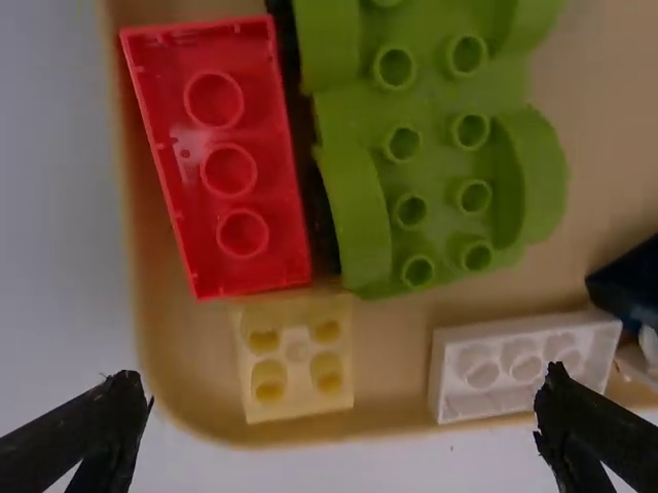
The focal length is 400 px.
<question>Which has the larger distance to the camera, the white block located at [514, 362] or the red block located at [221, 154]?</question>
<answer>white block</answer>
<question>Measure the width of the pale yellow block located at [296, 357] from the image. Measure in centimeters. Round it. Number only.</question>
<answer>3</answer>
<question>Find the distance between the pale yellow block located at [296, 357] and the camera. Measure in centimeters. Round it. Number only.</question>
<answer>11</answer>
